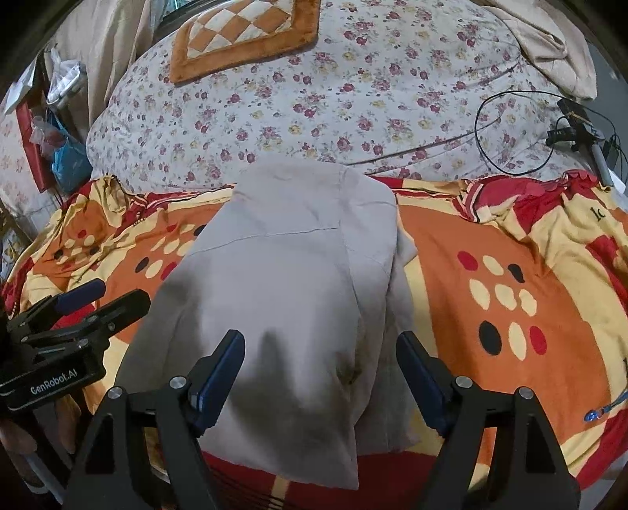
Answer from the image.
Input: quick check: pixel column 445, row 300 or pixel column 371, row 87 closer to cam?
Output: That's pixel column 445, row 300.
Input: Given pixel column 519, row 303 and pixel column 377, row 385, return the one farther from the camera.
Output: Pixel column 519, row 303 lies farther out.
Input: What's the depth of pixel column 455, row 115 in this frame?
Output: Pixel column 455, row 115 sits about 358 millimetres away.
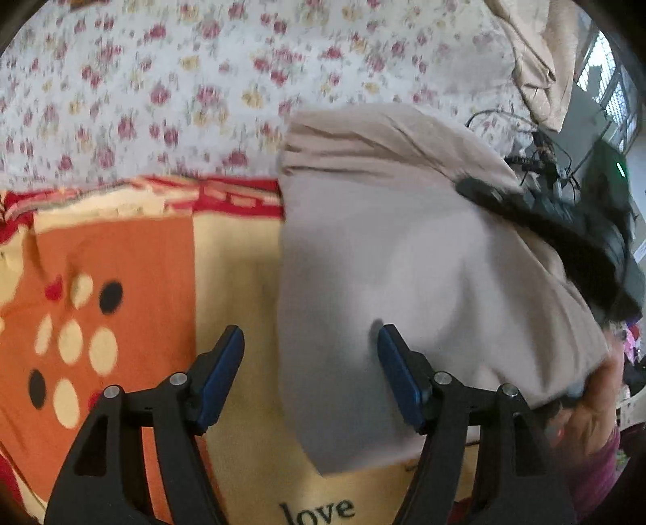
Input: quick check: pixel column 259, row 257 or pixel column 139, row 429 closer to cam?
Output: That's pixel column 139, row 429.
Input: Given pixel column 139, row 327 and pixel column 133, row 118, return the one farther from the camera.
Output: Pixel column 133, row 118 lies farther out.
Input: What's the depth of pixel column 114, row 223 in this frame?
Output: Pixel column 114, row 223 sits about 211 millimetres away.
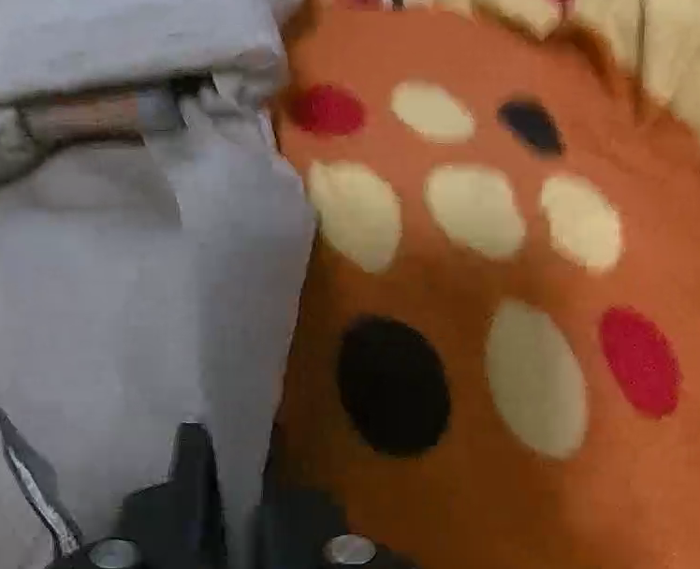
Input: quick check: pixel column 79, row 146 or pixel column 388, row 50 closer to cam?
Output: That's pixel column 79, row 146.
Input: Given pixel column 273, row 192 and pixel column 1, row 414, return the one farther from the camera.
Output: Pixel column 273, row 192 lies farther out.
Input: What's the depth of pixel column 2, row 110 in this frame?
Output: Pixel column 2, row 110 sits about 144 millimetres away.
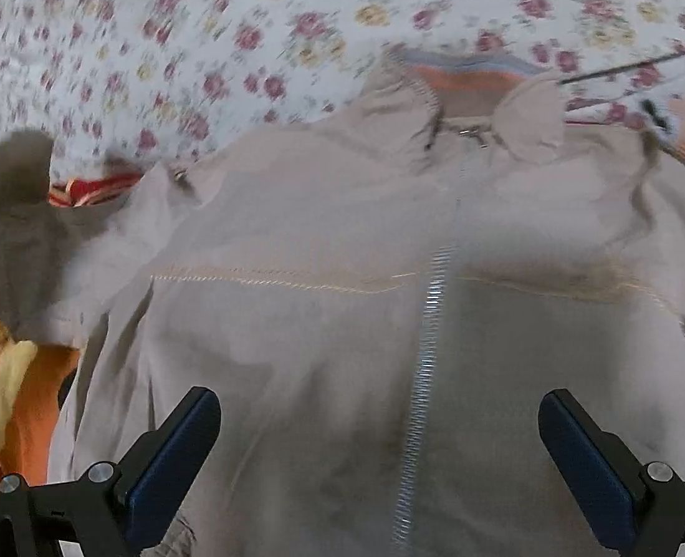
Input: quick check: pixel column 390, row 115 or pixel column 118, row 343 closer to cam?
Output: That's pixel column 118, row 343.
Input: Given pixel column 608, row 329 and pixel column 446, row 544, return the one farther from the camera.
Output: Pixel column 608, row 329 lies farther out.
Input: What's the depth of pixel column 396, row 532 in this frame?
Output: Pixel column 396, row 532 sits about 120 millimetres away.
